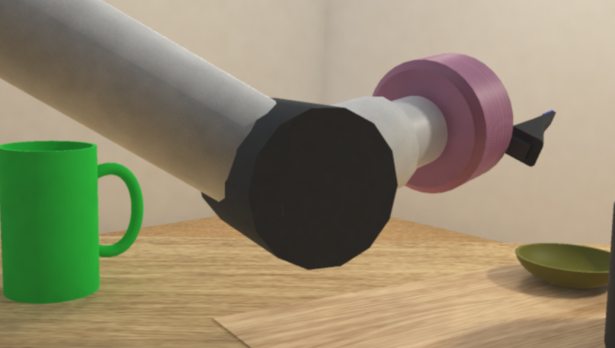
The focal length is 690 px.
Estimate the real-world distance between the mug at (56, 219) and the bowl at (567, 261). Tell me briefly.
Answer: Best guess: 44.4cm.
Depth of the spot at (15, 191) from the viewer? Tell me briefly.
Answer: I'd say 50.5cm.
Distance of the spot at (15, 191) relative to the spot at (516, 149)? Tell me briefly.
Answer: It's about 35.0cm.
